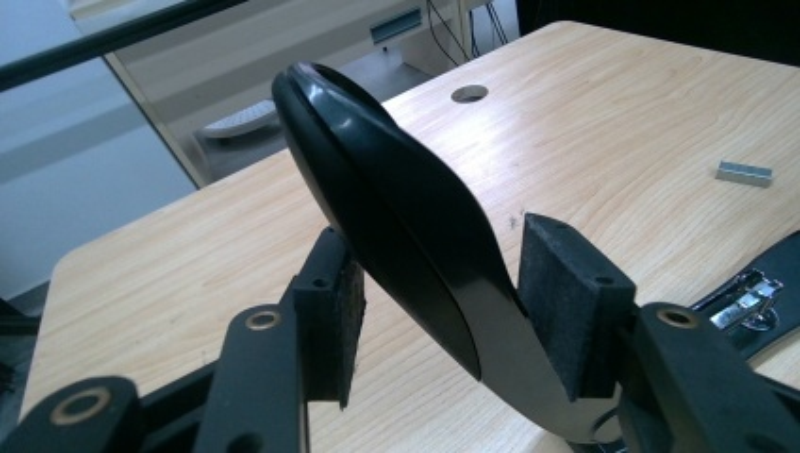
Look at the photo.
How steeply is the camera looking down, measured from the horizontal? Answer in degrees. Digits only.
42
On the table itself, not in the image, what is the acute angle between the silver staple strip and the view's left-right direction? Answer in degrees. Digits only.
35
